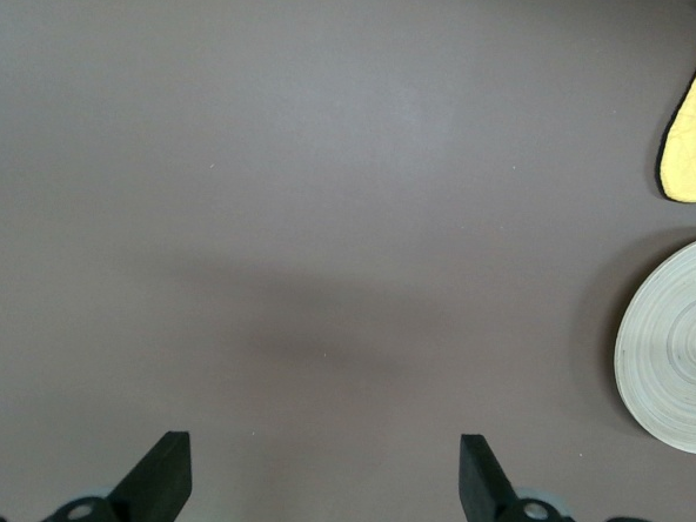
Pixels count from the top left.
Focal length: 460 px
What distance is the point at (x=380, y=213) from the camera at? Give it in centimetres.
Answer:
56.9
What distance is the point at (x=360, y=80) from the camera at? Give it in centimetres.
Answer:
54.3
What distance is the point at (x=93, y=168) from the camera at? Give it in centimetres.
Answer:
56.0
